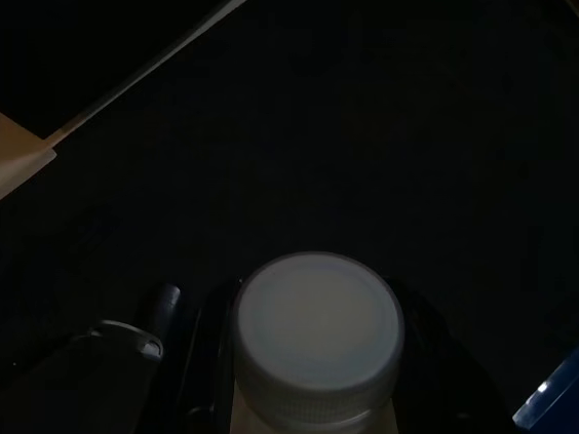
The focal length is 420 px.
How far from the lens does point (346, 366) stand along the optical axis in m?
0.07

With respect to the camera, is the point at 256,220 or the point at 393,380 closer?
the point at 393,380

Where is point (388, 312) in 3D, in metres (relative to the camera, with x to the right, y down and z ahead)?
(0.019, 0.018, 0.080)

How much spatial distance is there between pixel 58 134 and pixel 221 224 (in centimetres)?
25.1

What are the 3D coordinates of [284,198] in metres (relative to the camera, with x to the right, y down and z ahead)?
(-0.007, -0.026, 0.583)

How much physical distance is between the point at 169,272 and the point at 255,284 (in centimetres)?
50.1

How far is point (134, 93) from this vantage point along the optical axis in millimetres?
575

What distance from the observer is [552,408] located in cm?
54.2

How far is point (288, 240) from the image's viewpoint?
1.897 feet

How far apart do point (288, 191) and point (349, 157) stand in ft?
0.33

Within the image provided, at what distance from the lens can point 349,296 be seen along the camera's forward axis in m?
0.08

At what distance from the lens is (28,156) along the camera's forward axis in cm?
53.8

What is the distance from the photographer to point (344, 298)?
8.2 cm

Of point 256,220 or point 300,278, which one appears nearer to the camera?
point 300,278

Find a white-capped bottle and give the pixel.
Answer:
(316, 328)

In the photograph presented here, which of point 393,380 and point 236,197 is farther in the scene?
point 236,197

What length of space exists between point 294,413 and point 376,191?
548mm

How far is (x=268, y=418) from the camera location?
0.07m
